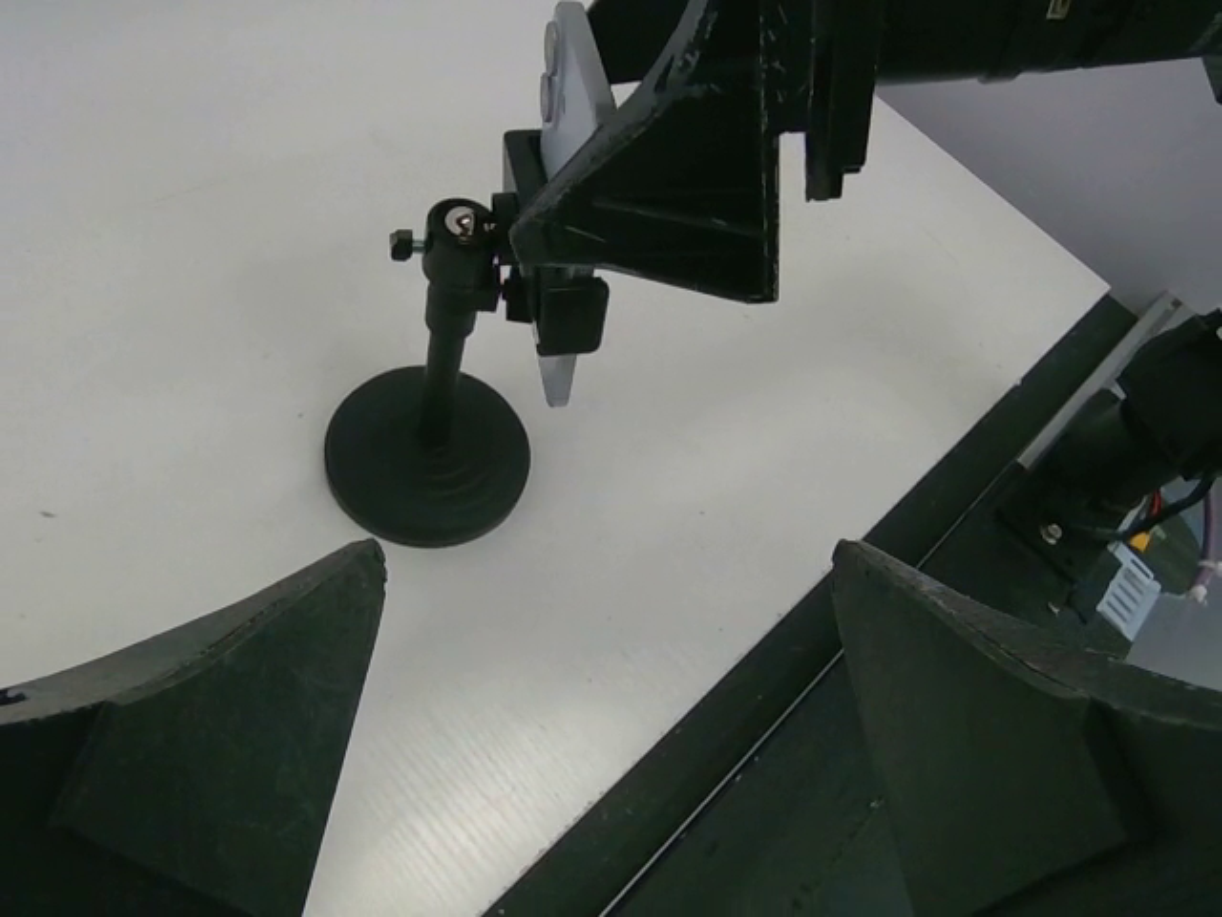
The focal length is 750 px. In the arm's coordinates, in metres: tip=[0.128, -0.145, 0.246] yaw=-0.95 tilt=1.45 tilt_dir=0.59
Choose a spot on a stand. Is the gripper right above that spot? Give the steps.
Stand: pixel (426, 453)
Going straight down, the gripper lands at: (480, 770)
Gap right in the picture ≈ -0.046 m
Gap up in the picture ≈ 0.156 m
Picture right, in the arm's axes = (cos(yaw), sin(yaw)) = (cos(-0.95), sin(-0.95)) = (0.582, -0.813)
Picture up, in the arm's axes = (-sin(yaw), cos(yaw)) = (0.813, 0.582)
Move = gap right × picture right + gap up × picture up = -0.046 × (0.582, -0.813) + 0.156 × (0.813, 0.582) = (0.100, 0.128) m
Target = tip + move = (0.128, -0.145) + (0.100, 0.128) = (0.228, -0.017) m
Length of the move = √(0.100² + 0.128²) = 0.162 m
Lined up (within 0.02 m)? 0.162 ≥ 0.02, so no
